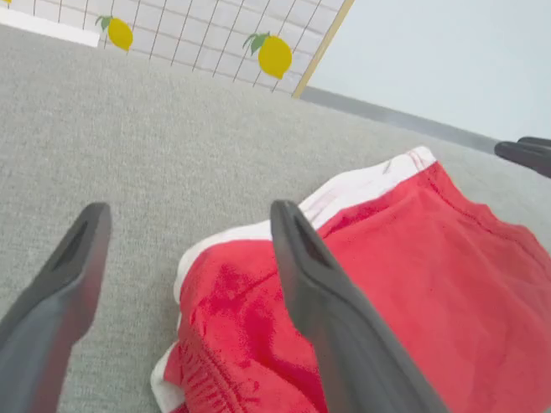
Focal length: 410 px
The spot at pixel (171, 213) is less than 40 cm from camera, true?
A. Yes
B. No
A

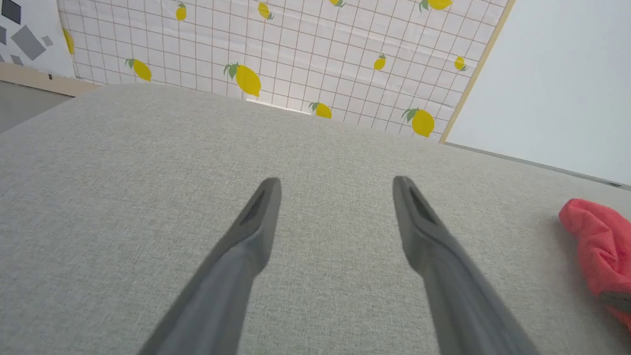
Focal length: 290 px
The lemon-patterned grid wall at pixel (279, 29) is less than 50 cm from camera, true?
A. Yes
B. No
B

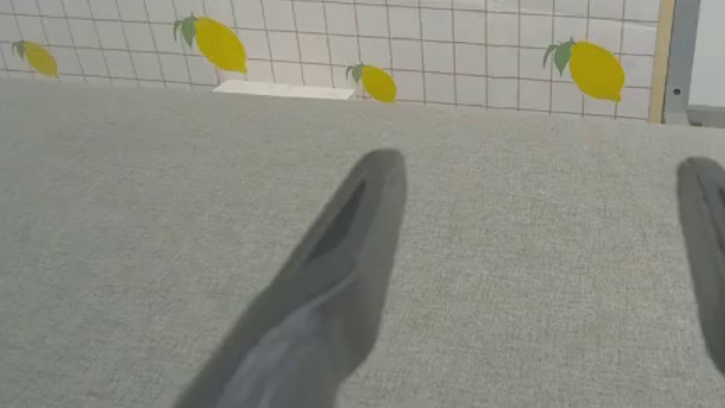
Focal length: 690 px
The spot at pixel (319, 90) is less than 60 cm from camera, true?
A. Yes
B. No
B

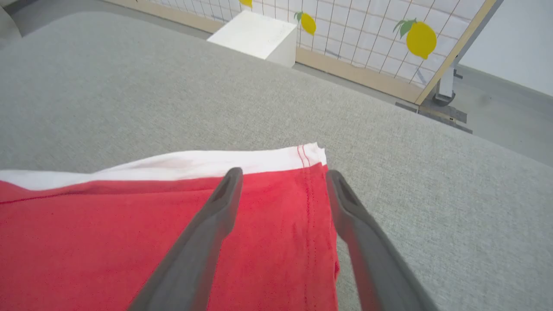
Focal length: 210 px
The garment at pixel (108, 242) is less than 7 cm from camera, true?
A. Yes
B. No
B

